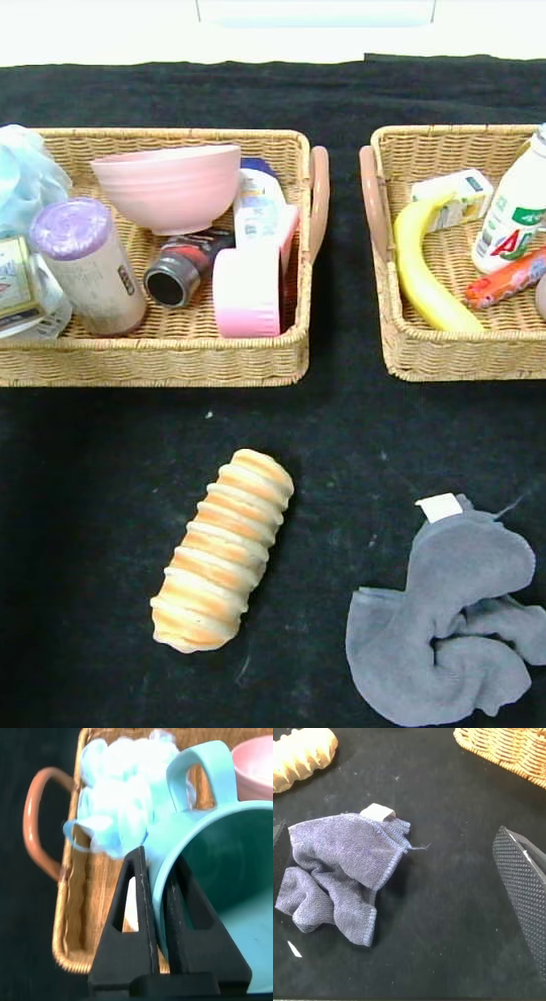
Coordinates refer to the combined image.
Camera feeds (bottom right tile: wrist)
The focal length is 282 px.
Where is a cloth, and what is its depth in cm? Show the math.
Pixel: (342, 876)
Endpoints: (303, 932), (376, 805)
Size in the image = sqrt((376 - 303)^2 + (932 - 805)^2) = 146 px
True size: about 13.7 cm
Depth = focal length * true size / size in the image = 282 * 13.7 / 146 = 26.5 cm
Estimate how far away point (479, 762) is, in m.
0.297
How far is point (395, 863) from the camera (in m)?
0.238
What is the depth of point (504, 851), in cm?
11.7
